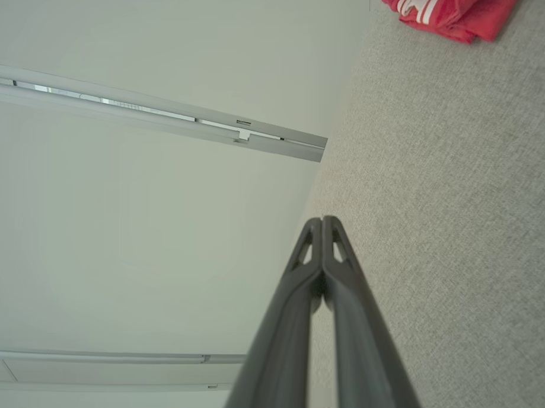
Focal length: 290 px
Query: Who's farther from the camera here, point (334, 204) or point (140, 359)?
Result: Point (140, 359).
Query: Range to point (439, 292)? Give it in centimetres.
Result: 16.6 centimeters.
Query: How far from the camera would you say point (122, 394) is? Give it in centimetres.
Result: 126.3 centimeters.
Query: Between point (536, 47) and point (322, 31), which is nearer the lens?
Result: Point (536, 47).
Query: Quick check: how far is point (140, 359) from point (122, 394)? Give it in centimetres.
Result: 18.6 centimeters.
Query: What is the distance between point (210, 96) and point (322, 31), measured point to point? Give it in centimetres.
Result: 29.7 centimeters.
